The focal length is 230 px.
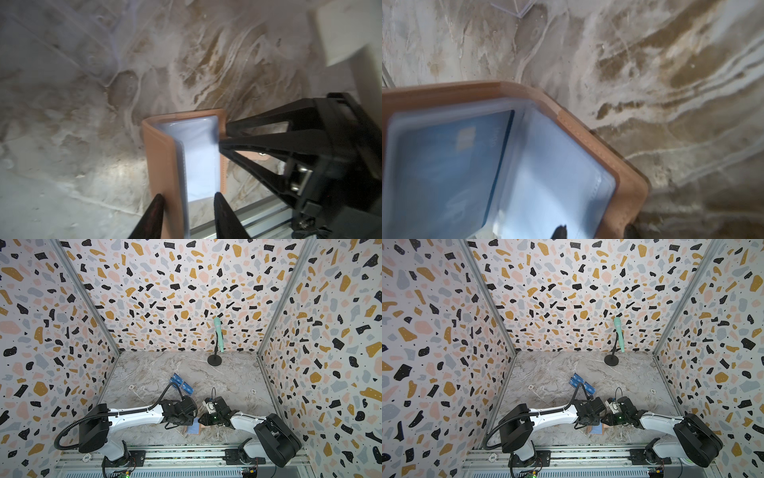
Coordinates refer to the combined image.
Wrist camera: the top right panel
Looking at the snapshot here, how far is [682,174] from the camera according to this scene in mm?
79

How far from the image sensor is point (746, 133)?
63mm

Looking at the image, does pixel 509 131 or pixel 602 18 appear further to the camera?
pixel 509 131

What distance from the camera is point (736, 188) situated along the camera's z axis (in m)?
0.067

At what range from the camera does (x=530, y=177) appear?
0.457 feet

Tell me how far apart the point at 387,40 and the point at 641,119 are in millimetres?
576

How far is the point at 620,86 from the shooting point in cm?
9.5

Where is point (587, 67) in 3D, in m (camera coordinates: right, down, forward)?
(0.008, -0.023, 0.108)

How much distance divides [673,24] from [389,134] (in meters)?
0.109

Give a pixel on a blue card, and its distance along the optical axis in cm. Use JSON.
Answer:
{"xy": [444, 178], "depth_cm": 11.8}

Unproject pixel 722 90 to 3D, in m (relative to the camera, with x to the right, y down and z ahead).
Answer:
(0.048, -0.009, 0.067)

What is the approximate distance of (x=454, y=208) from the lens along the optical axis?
0.440ft

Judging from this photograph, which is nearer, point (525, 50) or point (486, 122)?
point (486, 122)

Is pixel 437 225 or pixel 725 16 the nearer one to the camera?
pixel 725 16

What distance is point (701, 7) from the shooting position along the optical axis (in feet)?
0.228

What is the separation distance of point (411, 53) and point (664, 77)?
38.2 centimetres

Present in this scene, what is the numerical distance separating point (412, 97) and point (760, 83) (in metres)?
0.119

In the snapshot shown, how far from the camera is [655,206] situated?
8.7 cm
